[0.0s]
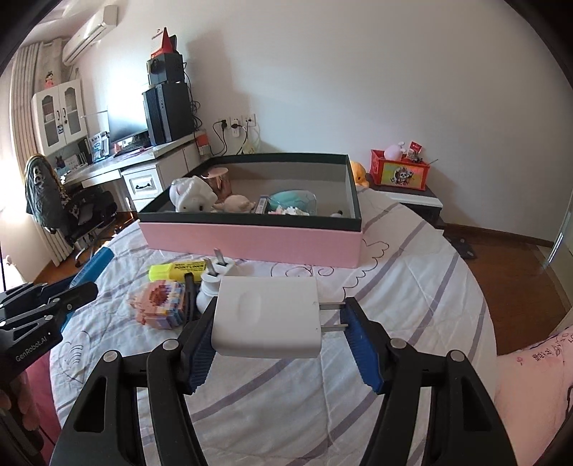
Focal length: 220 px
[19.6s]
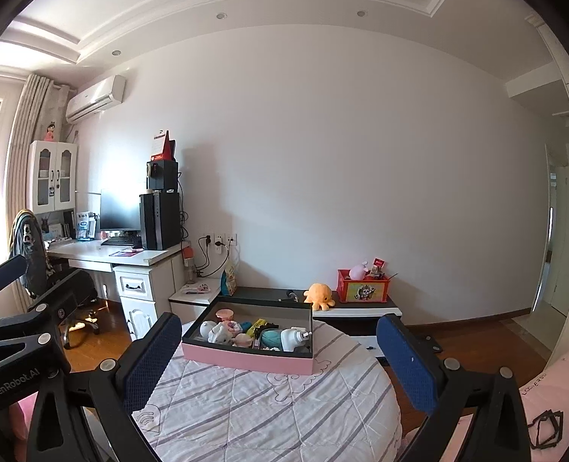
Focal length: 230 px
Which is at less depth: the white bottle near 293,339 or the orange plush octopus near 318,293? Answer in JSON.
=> {"result": "white bottle"}
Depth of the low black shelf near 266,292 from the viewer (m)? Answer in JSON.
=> {"result_m": 1.594}
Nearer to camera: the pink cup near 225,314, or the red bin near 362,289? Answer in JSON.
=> {"result": "pink cup"}
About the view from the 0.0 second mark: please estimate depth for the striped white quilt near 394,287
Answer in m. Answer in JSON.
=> {"result_m": 0.199}
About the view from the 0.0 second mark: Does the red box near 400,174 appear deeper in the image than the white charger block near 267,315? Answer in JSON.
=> {"result": true}
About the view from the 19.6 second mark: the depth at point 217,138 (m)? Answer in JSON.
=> {"result_m": 1.590}
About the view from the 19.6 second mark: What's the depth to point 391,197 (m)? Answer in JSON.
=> {"result_m": 1.569}
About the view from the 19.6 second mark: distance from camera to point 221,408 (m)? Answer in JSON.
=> {"result_m": 0.307}
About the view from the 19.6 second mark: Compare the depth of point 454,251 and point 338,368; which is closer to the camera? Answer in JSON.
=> {"result": "point 338,368"}
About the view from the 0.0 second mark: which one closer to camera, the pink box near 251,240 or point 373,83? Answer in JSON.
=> {"result": "pink box near 251,240"}
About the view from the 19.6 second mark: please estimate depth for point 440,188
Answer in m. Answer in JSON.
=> {"result_m": 1.532}
